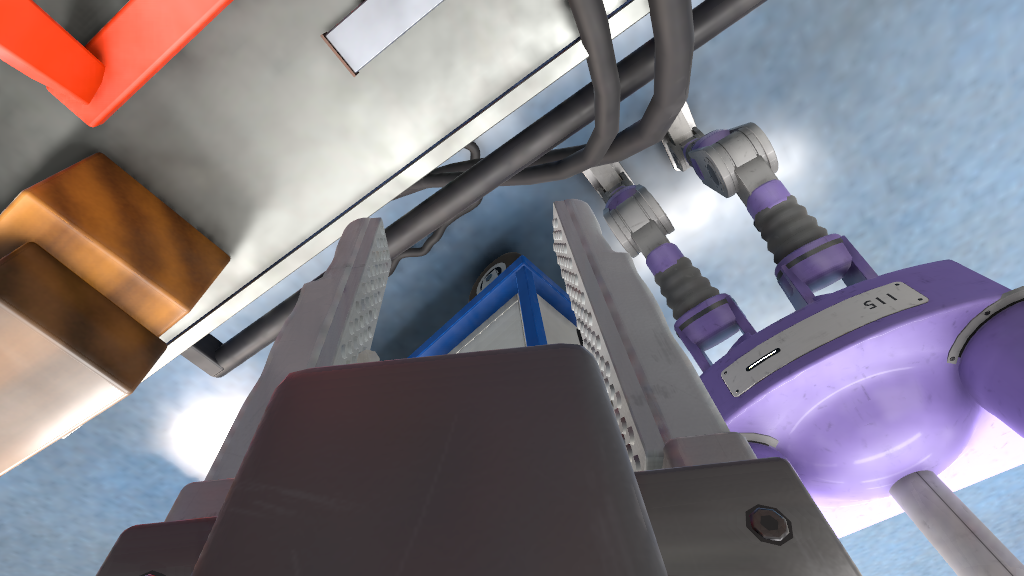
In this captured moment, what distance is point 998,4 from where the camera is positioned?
1181 mm

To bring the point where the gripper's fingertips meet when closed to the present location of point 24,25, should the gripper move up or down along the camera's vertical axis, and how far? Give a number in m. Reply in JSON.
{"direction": "up", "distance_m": 0.093}

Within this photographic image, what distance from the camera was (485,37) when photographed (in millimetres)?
313

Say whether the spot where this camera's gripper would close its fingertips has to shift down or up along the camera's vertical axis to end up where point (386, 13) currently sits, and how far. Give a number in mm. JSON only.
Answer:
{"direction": "up", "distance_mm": 136}

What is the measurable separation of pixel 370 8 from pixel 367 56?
0.025m

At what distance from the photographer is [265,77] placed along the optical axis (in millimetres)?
315

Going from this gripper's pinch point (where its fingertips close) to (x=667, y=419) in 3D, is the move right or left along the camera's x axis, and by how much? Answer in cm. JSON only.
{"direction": "right", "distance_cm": 3.8}

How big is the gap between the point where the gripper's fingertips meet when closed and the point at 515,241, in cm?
124.4

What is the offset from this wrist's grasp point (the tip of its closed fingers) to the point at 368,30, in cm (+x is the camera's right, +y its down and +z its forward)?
(-6.8, -12.8, 12.8)

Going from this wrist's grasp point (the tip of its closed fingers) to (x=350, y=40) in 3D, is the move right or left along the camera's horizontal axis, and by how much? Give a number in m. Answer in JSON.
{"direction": "left", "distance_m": 0.079}

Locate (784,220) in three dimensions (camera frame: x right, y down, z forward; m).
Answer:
(0.425, -0.105, 0.814)

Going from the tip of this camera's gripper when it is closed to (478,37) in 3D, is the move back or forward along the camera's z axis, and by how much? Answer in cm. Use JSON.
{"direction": "forward", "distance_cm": 14.5}

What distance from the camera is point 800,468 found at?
63.7 centimetres

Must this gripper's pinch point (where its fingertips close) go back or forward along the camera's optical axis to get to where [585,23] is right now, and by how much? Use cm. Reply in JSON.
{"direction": "forward", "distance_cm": 12.6}

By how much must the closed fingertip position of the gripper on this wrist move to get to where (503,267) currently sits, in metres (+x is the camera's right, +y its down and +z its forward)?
(-0.008, -0.035, 1.165)

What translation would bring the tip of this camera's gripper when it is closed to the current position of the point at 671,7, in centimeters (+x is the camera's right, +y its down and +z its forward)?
(10.3, -13.9, 12.5)

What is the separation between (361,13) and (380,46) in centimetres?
1.9

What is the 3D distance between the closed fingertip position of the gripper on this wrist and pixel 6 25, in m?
0.216

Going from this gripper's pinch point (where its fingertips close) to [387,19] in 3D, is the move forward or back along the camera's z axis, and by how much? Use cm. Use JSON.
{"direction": "forward", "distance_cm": 12.6}

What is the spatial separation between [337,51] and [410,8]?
1.93 inches
